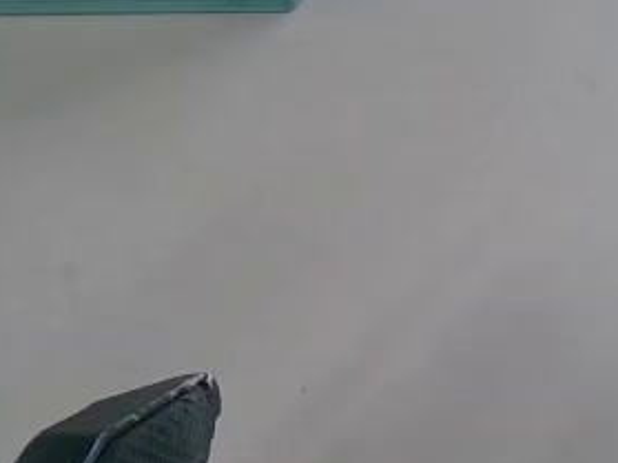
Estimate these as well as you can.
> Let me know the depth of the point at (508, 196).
16.5 cm
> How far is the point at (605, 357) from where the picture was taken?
13.3 cm
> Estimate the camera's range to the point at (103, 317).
16.2 cm
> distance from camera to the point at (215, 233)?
17.3 cm
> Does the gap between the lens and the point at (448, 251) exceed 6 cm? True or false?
true
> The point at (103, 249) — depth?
17.6 cm
